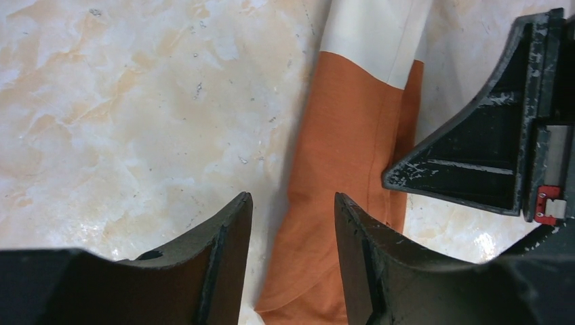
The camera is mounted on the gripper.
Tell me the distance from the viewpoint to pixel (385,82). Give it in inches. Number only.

7.9

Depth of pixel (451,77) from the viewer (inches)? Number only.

9.0

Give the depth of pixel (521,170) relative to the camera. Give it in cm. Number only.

14.6

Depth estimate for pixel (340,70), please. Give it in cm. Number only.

18.7

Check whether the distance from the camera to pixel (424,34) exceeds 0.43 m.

Nope

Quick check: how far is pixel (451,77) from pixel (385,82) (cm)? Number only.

6.8

